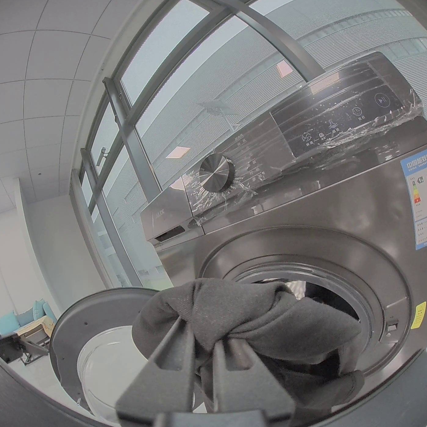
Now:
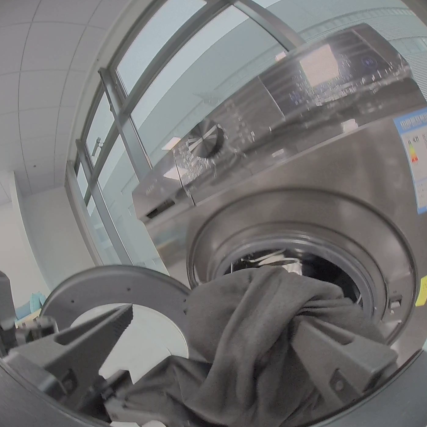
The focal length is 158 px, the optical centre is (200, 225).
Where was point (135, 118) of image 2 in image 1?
[140, 129]
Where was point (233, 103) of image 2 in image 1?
[244, 138]
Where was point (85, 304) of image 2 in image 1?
[98, 324]
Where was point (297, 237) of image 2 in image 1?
[301, 269]
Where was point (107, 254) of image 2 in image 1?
[110, 261]
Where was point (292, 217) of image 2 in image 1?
[298, 250]
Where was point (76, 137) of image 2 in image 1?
[81, 146]
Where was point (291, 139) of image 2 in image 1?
[301, 179]
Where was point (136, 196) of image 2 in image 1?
[145, 216]
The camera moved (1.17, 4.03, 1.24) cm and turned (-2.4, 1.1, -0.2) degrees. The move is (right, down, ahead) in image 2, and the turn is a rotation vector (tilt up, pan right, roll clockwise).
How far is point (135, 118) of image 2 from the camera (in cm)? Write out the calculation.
In image 1: (140, 129)
Lens distortion: too large to triangulate
Depth ~ 142.0 cm
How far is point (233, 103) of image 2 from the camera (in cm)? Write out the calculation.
In image 1: (244, 138)
Lens distortion: too large to triangulate
Depth ~ 18.4 cm
